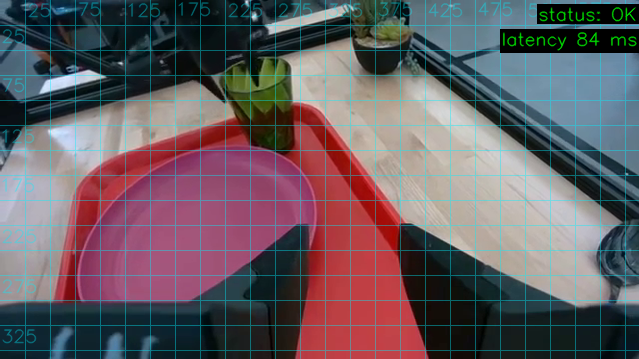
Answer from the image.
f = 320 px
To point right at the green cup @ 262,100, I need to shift 0.082 m to the left and 0.010 m up.
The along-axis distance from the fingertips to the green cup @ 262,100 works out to 0.303 m.
